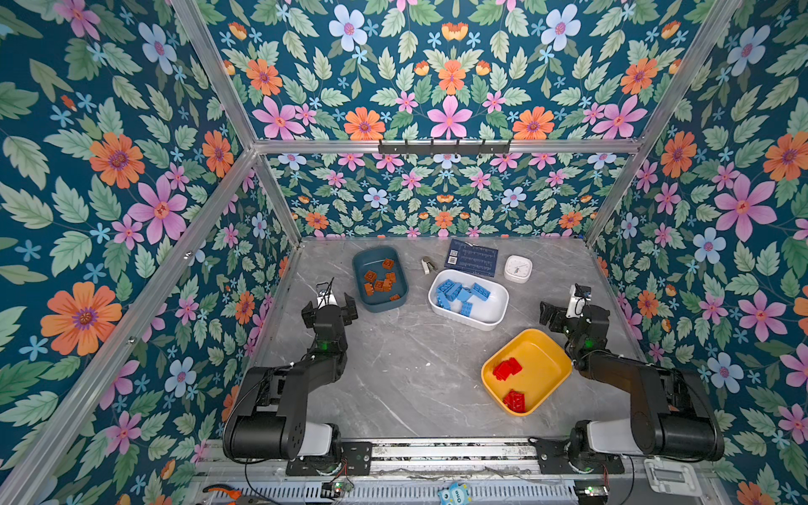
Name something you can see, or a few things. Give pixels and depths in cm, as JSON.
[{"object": "small beige metal clip", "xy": [426, 262], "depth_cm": 112.2}, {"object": "dark blue printed card", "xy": [464, 256], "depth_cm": 115.1}]
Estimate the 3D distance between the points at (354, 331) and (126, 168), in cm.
64.6
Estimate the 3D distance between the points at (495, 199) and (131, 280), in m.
1.012
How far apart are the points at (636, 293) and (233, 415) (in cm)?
112.3
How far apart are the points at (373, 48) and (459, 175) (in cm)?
43.9
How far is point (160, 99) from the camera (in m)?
0.651
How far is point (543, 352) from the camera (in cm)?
92.0
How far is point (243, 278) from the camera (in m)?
0.940
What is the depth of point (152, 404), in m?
0.637
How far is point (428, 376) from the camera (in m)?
0.886
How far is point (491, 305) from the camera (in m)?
1.027
